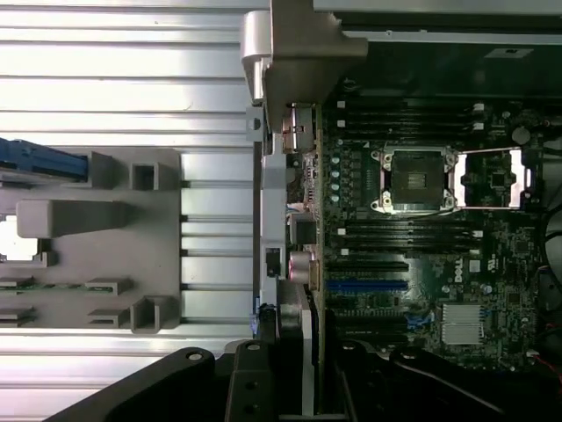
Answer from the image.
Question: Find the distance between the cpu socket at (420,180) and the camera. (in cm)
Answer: It's 37.8 centimeters away.

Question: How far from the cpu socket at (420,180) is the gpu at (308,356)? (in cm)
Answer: About 31.5 centimeters apart.

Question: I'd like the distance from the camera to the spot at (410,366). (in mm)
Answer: Somewhere near 96 millimeters.

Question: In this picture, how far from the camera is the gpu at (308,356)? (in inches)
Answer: It's roughly 4.4 inches from the lens.

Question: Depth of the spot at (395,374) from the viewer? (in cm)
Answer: Close to 9.8 centimeters.

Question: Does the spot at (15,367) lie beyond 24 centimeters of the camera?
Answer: Yes.

